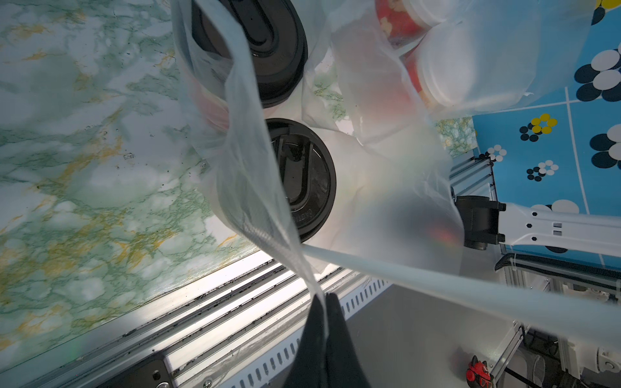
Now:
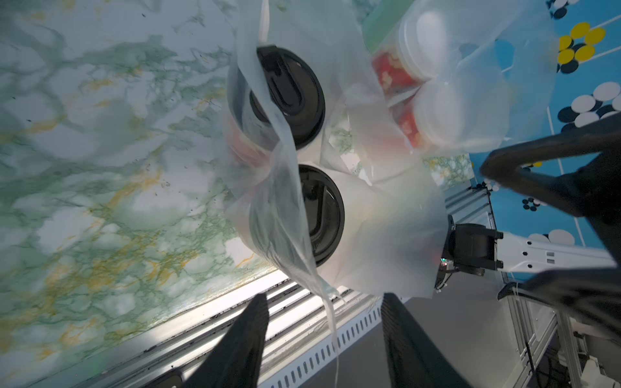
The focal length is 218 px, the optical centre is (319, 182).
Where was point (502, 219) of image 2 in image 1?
[504, 190]
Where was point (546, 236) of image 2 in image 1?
[549, 207]
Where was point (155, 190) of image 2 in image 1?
[116, 163]
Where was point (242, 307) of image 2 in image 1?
[229, 287]
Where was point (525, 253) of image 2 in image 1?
[529, 225]
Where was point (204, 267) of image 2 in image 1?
[182, 247]
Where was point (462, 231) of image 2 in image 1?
[463, 204]
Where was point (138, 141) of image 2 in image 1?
[89, 104]
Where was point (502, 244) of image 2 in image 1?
[506, 216]
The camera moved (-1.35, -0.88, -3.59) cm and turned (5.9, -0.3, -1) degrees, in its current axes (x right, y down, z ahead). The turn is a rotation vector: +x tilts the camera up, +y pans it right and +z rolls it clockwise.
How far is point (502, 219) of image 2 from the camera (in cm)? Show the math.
Match in image 1: (504, 190)
Lens distortion: small
Without the rotation = (504, 190) rotated by (-5.9, 0.3, 1) degrees = (507, 216)
Disparity in x = 507 - 502 = 5 px, too small to triangulate
Depth ~ 68.4 cm
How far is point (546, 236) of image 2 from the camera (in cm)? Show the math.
Match in image 1: (549, 207)
Lens distortion: small
Without the rotation = (549, 207) rotated by (-5.9, 0.3, 1) degrees = (555, 234)
Disparity in x = 555 - 546 = 9 px, too small to triangulate
Depth ~ 60.1 cm
